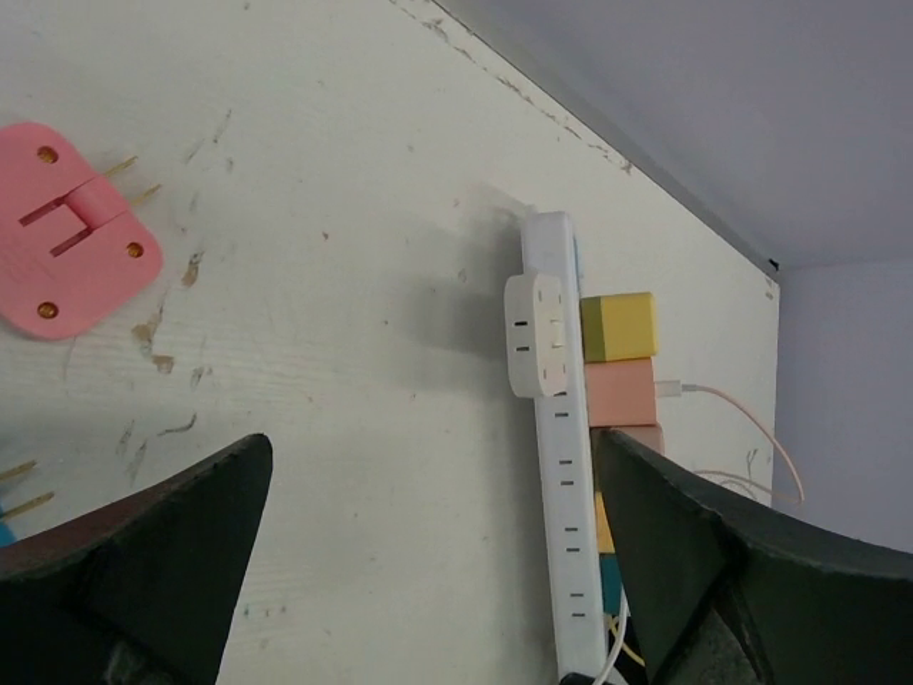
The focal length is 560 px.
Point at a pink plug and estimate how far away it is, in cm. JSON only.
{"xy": [64, 227], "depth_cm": 19.1}
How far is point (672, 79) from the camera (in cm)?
44.0
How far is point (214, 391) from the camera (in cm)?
24.2
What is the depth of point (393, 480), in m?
0.309
